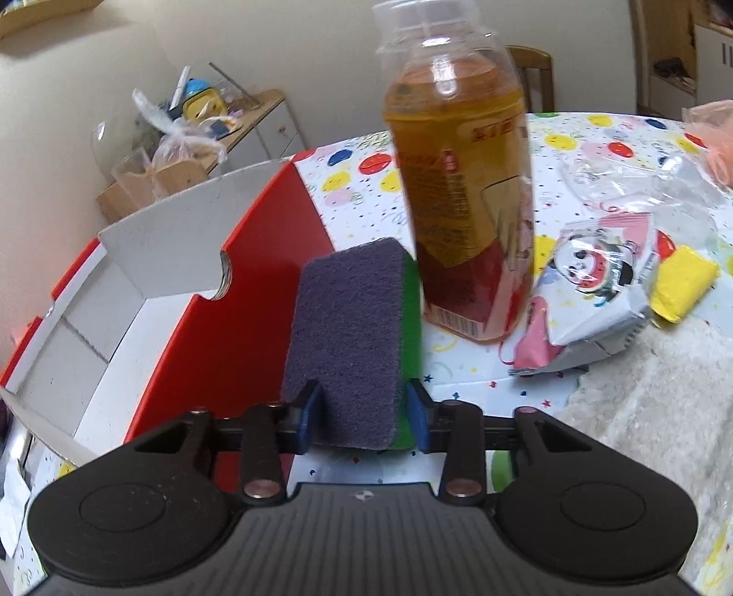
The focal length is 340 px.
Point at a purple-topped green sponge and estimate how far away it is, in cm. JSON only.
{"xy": [355, 338], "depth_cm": 15.1}
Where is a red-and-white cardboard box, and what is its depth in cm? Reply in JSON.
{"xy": [105, 361], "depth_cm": 29.8}
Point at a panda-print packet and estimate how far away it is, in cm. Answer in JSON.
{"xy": [589, 305], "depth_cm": 14.5}
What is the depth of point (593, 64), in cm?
73.2
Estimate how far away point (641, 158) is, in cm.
27.0
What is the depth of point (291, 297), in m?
0.191
